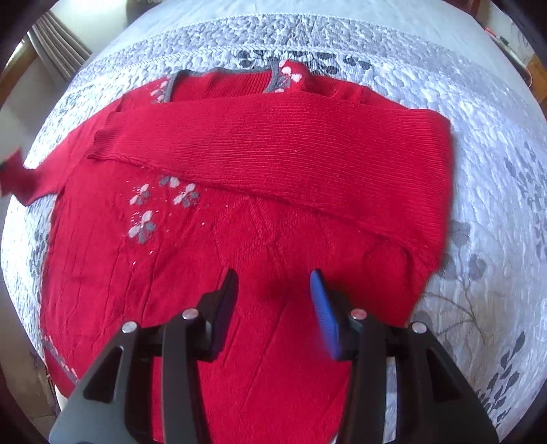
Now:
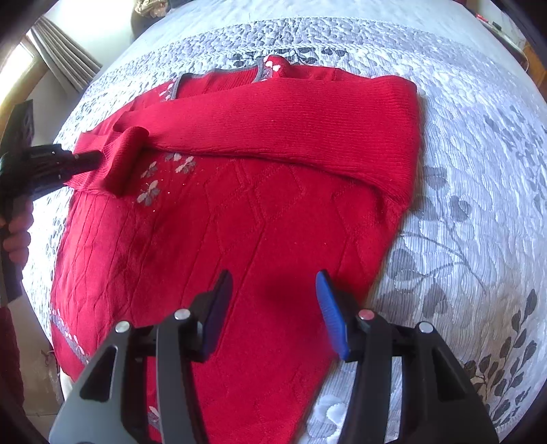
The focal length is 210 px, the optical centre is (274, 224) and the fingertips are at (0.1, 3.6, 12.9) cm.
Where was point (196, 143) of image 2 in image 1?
[198, 169]
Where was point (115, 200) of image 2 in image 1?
[101, 227]
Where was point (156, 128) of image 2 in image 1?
[147, 139]
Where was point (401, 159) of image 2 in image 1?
[436, 218]
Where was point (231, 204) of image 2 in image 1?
[248, 258]
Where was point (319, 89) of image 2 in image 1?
[349, 114]
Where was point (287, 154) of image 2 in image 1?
[315, 200]
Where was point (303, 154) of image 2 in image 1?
[334, 203]
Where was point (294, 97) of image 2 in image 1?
[320, 121]
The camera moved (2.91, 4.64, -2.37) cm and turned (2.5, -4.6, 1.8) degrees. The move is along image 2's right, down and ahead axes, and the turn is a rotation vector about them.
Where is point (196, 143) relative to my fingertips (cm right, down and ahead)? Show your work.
Match in image 1: (198, 169)
Lens distortion: too large to triangulate
Depth ≈ 19.6 cm
Right of the camera ≈ -8.0 cm
Down from the camera ≈ -8.3 cm
Offset = (right, down, depth) - fingertips = (-8.0, -8.3, 19.6) - (0.1, 3.6, 12.9) = (-8.1, -11.9, 6.7) cm
Would the fingertips close on that exact spot? no
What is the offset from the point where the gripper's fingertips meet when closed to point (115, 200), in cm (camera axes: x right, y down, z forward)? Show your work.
Match in image 1: (101, 227)
Lens distortion: too large to triangulate
Depth ≈ 20.5 cm
Right of the camera ≈ -19.8 cm
Down from the camera ≈ -3.0 cm
Offset = (right, down, depth) - fingertips = (-19.8, -3.0, 20.5) - (0.1, 3.6, 12.9) = (-19.9, -6.6, 7.6) cm
Would the fingertips close on that exact spot? no
